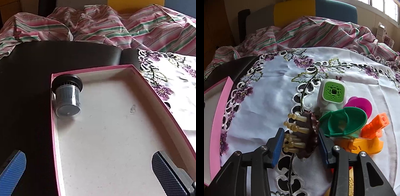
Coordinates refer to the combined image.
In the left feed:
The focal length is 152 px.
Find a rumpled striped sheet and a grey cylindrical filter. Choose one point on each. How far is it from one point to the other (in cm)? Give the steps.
Rumpled striped sheet: at (114, 30), depth: about 62.9 cm
Grey cylindrical filter: at (67, 95), depth: about 24.8 cm
Offset across the image: about 36.7 cm
Depth offset = 62.9 - 24.8 = 38.1 cm
Distance = sqrt(offset across the image^2 + depth offset^2) = sqrt(36.7^2 + 38.1^2) = 52.9 cm
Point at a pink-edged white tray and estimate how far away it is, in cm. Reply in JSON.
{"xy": [123, 143], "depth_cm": 22.5}
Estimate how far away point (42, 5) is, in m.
0.97
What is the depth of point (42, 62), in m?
0.43
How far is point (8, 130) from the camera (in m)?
0.25
